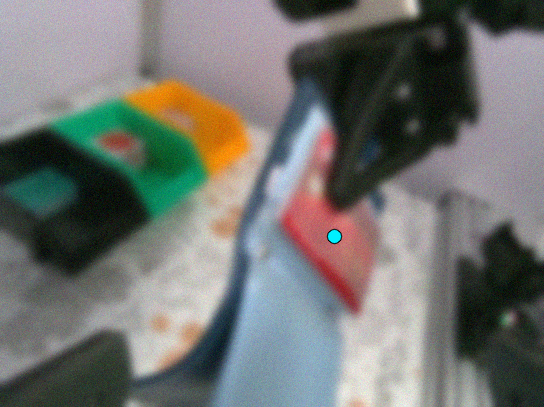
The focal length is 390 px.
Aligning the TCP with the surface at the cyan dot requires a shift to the right.
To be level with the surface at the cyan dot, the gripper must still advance nine centimetres.
